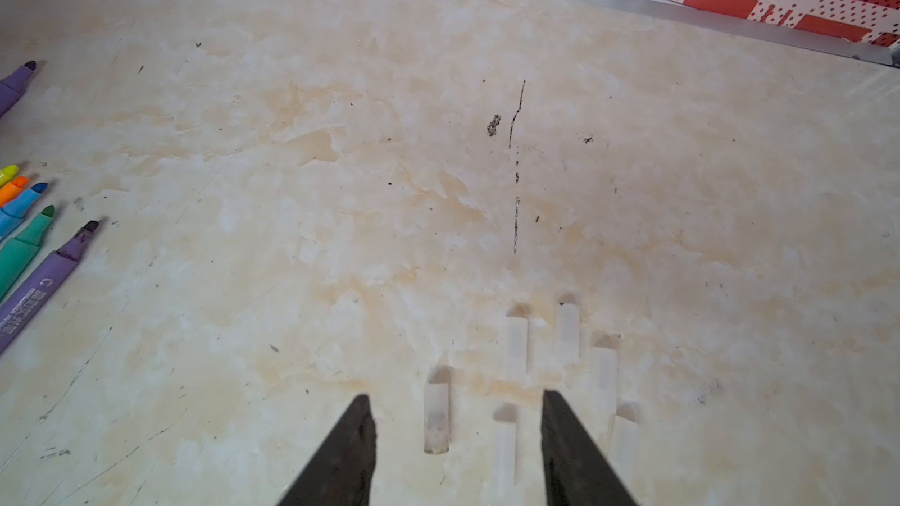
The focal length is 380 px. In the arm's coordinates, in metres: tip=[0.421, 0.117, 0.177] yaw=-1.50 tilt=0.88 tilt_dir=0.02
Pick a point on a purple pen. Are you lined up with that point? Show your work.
Purple pen: pixel (10, 317)
Where the gripper would land if it went straight down: (442, 399)
Error right in the picture ≈ -0.280 m
Error up in the picture ≈ 0.041 m
Picture right, in the arm's axes = (cos(yaw), sin(yaw)) = (cos(-1.50), sin(-1.50)) = (0.071, -0.997)
Picture up, in the arm's axes = (-sin(yaw), cos(yaw)) = (0.997, 0.071)
Move = error right × picture right + error up × picture up = -0.280 × (0.071, -0.997) + 0.041 × (0.997, 0.071) = (0.021, 0.282) m
Target = tip + move = (0.421, 0.117) + (0.021, 0.282) = (0.442, 0.399) m
Distance to move = √(0.021² + 0.282²) = 0.283 m
Lined up (within 0.02 m)? 0.283 ≥ 0.02, so no
